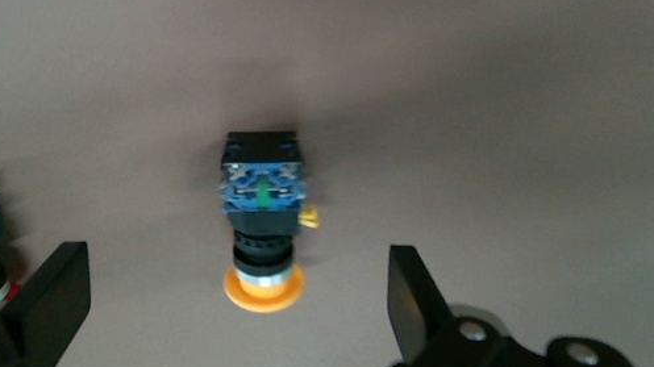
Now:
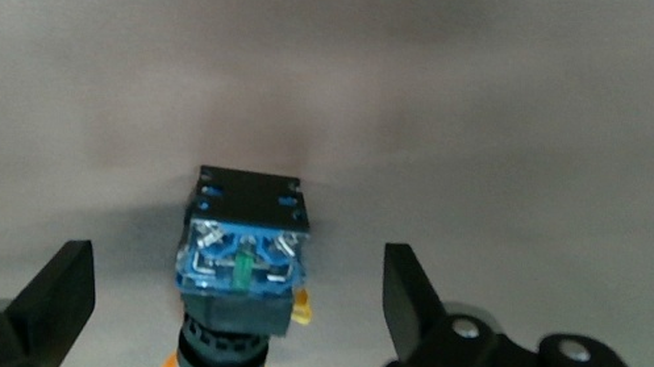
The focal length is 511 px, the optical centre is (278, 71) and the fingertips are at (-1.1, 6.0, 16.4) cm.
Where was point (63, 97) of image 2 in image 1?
[132, 101]
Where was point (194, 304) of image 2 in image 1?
[236, 219]
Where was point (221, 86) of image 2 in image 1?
[230, 77]
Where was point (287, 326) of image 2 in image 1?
[298, 226]
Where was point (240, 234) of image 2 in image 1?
[257, 169]
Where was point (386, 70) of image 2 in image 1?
[341, 50]
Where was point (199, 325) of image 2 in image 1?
[242, 234]
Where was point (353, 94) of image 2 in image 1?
[319, 69]
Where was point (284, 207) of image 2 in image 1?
[284, 149]
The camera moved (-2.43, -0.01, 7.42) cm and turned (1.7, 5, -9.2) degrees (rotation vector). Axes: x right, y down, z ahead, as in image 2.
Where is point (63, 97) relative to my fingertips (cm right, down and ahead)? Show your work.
Same point in image 1: (132, 101)
Lens distortion: small
Corrected for the turn = (132, 101) rotated by (-1.7, -5, 9.2) degrees = (78, 89)
Disparity in x = 78 - 63 = 15 px
Pixels from centre = 78 - 278 = -200 px
Depth = (focal length × move right - pixels from centre × move ahead) / disparity = (511 × (-2.43) - (-200) × 7.42) / 15 = (-1241.73 - (-1484)) / 15 = 242.27 / 15 = 16.2 cm
Right of the camera = (x - centre x) × depth / focal length = (63 - 278) × 16.2 / 511 = -6.8 cm
Down from the camera = (y - centre y) × depth / focal length = (97 - 71) × 16.2 / 511 = 0.8 cm
From the fingertips = (right, down, depth) - fingertips = (-6.8, 0.8, 16.2) - (-1.1, 6.0, 16.4) = (-5.7, -5.2, -0.2) cm
If I closed now, would that point be between the fingertips? no
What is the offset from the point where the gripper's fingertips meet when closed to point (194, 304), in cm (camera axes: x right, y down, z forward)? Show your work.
Same point in image 1: (236, 219)
Lens distortion: small
Corrected for the turn = (236, 219) rotated by (-1.7, -5, 9.2) degrees = (165, 225)
Disparity in y = 225 - 304 = -79 px
Pixels from centre = 225 - 71 = 154 px
Depth = (focal length × move down - pixels from centre × move ahead) / disparity = (511 × (-0.01) - 154 × 7.42) / (-79) = (-5.11 - 1142.68) / (-79) = -1147.79 / (-79) = 14.5 cm
Right of the camera = (x - centre x) × depth / focal length = (194 - 278) × 14.5 / 511 = -2.4 cm
Down from the camera = (y - centre y) × depth / focal length = (304 - 71) × 14.5 / 511 = 6.6 cm
From the fingertips = (right, down, depth) - fingertips = (-2.4, 6.6, 14.5) - (-1.1, 6.0, 16.4) = (-1.3, 0.6, -1.9) cm
If I closed now, would that point be between the fingertips? yes
